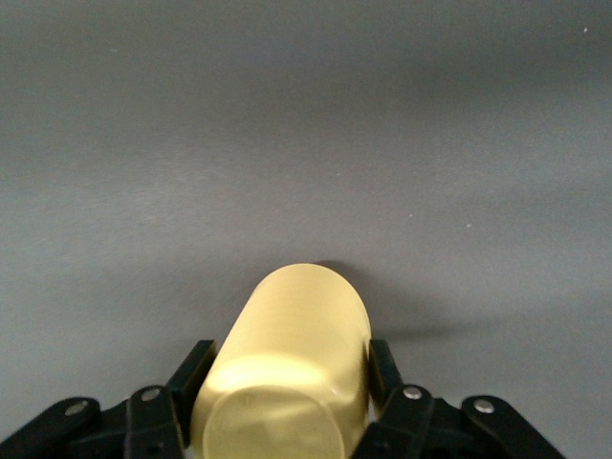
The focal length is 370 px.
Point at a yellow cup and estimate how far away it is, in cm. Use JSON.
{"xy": [283, 394], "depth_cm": 11.1}
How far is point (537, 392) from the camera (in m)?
0.202
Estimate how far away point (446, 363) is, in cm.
20.5
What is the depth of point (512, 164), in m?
0.192
